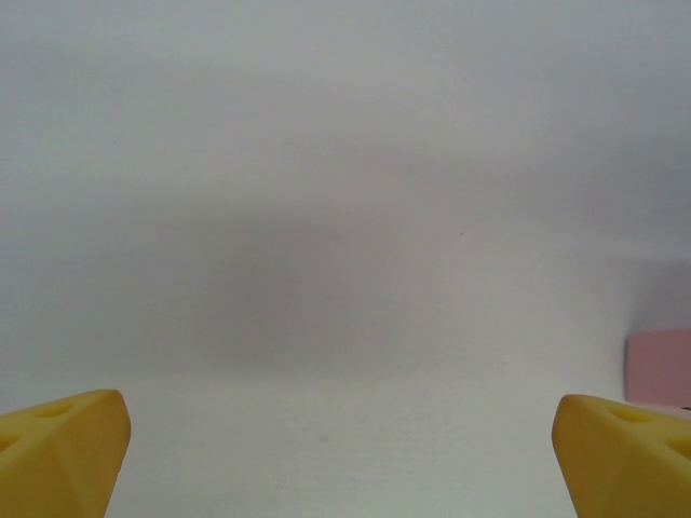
### 490 mm: is the spot at pixel 260,237 farther than that from the camera? (Y/N)
N

### How far does the camera sit from the spot at pixel 174,282 in mm? A rough figure will do.
About 228 mm

### the spot at pixel 310,55 further than 560 mm from cam
(Y/N)
N

### Is the spot at pixel 54,276 less than 300 mm away from where the picture was taken? (Y/N)
Y

### In this picture, how far from the camera is the spot at pixel 118,441 in mm? A rough figure will do.
About 90 mm

### Estimate the camera's range to the spot at pixel 95,476. (Unit: mm) A rough figure will do.
About 83 mm

